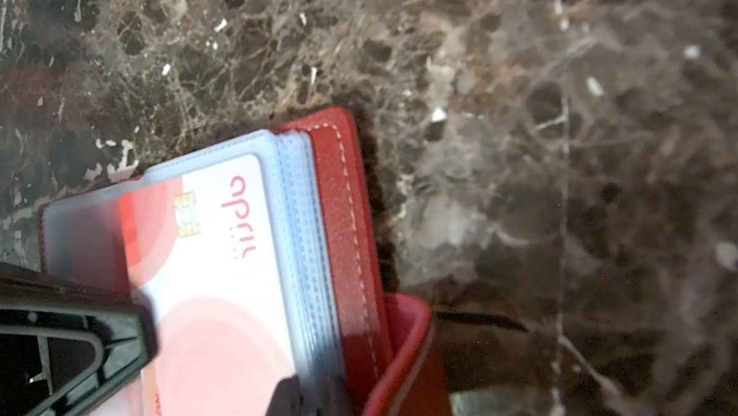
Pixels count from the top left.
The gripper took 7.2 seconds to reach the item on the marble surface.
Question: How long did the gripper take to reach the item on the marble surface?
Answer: It took 7.2 seconds.

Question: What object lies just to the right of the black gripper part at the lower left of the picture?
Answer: A card holder

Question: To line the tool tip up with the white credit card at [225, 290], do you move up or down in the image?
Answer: up

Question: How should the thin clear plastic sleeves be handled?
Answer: Gently, without tearing them

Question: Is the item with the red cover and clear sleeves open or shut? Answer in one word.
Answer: Open

